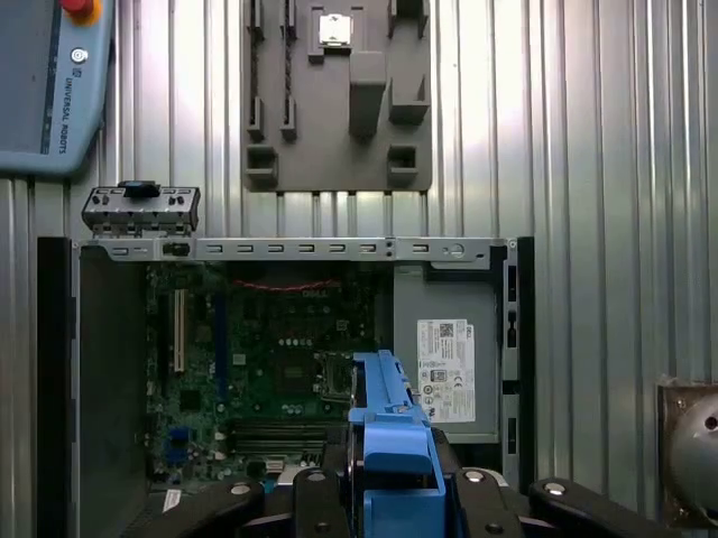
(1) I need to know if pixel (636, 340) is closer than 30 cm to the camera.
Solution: No
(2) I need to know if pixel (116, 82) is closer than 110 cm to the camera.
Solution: Yes
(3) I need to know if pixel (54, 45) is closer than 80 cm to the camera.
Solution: Yes
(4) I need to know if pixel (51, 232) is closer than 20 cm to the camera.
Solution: No
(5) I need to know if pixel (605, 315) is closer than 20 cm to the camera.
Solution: No
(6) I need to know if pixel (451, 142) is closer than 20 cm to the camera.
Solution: No
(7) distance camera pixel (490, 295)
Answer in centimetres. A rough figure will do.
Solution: Looks like 33 cm.
